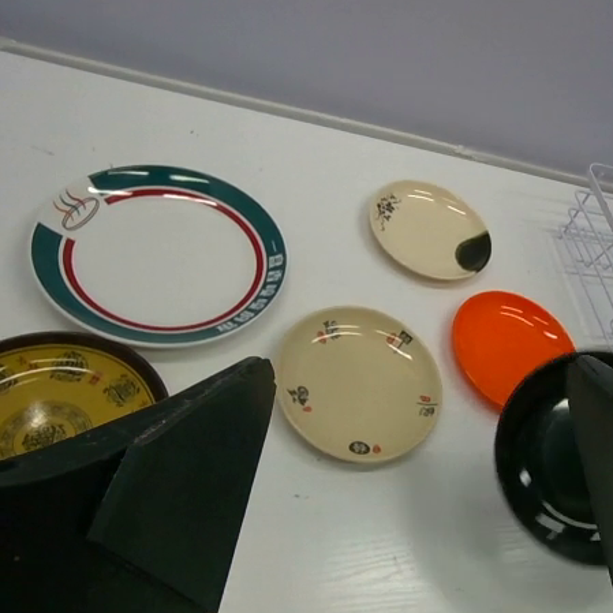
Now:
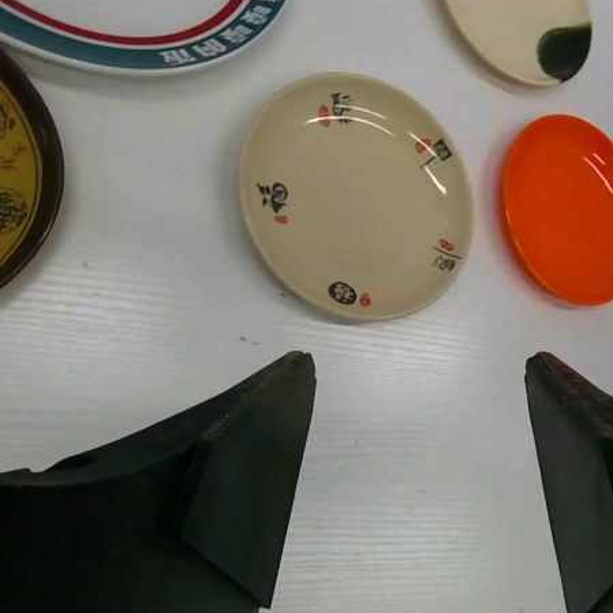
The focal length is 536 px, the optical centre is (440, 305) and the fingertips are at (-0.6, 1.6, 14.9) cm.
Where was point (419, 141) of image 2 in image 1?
[389, 335]
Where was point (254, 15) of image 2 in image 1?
[267, 291]
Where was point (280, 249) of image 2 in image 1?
[311, 428]
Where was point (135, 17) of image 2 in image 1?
[198, 311]
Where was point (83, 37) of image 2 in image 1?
[171, 331]
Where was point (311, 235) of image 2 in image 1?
[330, 414]
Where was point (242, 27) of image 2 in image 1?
[261, 300]
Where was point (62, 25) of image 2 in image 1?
[159, 328]
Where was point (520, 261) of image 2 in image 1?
[482, 395]
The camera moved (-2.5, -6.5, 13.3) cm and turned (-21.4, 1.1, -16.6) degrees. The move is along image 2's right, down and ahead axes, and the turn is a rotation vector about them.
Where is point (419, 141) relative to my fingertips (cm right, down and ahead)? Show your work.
In image 1: (389, 335)
Lens distortion: small, but the shift is too small to rely on once the turn is undone
Estimated depth ≈ 34.7 cm
Right of the camera = (x − centre x) × depth ÷ focal length = (419 − 440) × 34.7 ÷ 536 = -1.4 cm
Down from the camera = (y − centre y) × depth ÷ focal length = (141 − 305) × 34.7 ÷ 536 = -10.6 cm
From the fingertips = (right, down, depth) − fingertips = (-1.4, -10.6, 34.7) − (-0.6, 1.6, 14.9) = (-0.8, -12.2, 19.8) cm
Is that point where the fingertips would close? no
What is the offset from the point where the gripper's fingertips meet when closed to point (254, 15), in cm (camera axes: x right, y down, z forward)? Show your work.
In image 1: (267, 291)
Lens distortion: small
With the camera's turn undone = (267, 291) rotated by (21.4, -1.1, 16.6) degrees = (281, 22)
Parallax in x = 281 − 254 = 27 px
Pixels from centre = 281 − 440 = -159 px
Depth = (focal length × move right − pixels from centre × move ahead) ÷ parallax = (536 × (-2.5) − (-159) × 13.3) ÷ 27 = (-1340 − (-2114.7)) ÷ 27 = 774.7 ÷ 27 = 28.7 cm
Right of the camera ≈ -10.1 cm
Down from the camera ≈ -15.7 cm
From the fingertips = (right, down, depth) − fingertips = (-10.1, -15.7, 28.7) − (-0.6, 1.6, 14.9) = (-9.5, -17.3, 13.8) cm
Is that point where the fingertips would close? no
